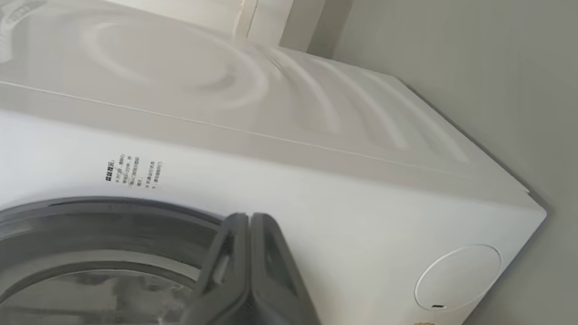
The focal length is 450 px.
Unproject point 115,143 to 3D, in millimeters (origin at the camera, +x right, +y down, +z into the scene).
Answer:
(-152, -17, 376)

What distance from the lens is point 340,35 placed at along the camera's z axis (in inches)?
47.80

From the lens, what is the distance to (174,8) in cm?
127.1

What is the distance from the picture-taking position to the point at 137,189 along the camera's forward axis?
1.300ft

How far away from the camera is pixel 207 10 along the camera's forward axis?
129.9 centimetres

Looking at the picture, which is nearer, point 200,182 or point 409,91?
point 200,182

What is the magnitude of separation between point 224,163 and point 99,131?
114 millimetres

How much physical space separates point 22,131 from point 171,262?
18.2 centimetres

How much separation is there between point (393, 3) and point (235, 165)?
735 millimetres

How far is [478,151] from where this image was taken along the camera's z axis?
0.671 m

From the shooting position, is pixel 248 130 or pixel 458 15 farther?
pixel 458 15

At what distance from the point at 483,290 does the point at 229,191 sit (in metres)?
0.356

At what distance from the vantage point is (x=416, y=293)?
1.794 feet

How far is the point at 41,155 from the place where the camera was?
1.186 feet

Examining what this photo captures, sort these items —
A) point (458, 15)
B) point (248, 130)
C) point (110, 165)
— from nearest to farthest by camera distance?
1. point (110, 165)
2. point (248, 130)
3. point (458, 15)

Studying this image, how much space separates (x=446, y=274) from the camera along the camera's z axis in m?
0.542

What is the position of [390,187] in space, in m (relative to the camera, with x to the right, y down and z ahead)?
(0.100, 0.026, 0.473)

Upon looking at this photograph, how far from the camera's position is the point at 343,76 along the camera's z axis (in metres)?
0.807

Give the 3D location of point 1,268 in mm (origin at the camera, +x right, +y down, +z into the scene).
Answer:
(-270, 99, 384)

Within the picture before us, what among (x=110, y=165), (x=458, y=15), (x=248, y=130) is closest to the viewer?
(x=110, y=165)

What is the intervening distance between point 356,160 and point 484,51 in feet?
1.175

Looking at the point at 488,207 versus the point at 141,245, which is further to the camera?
the point at 488,207

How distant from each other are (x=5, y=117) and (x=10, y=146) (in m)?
0.025
